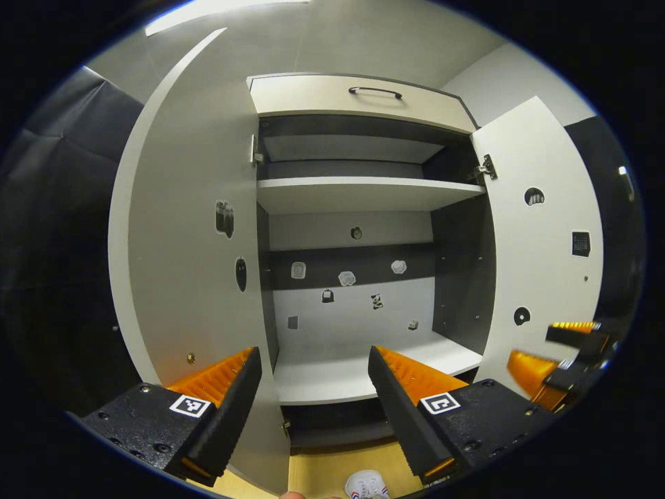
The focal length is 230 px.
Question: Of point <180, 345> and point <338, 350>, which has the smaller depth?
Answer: point <180, 345>

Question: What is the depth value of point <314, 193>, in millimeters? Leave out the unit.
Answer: 408

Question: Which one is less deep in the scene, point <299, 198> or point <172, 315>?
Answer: point <172, 315>

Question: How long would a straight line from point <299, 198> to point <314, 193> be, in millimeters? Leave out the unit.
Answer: 49

